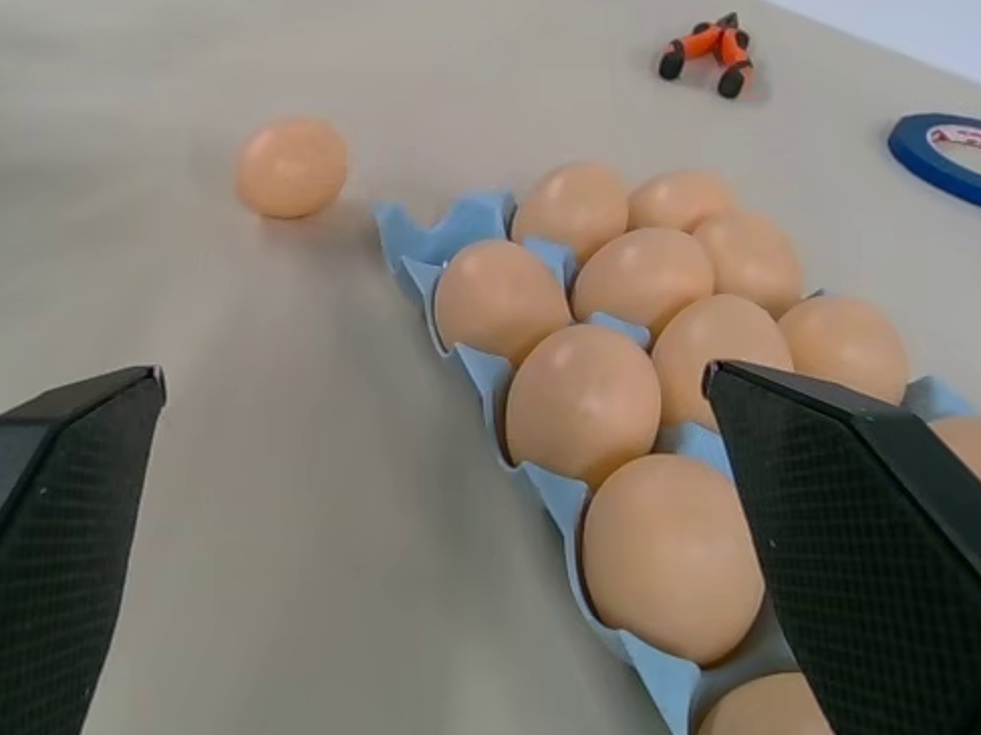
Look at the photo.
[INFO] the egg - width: 2 inches.
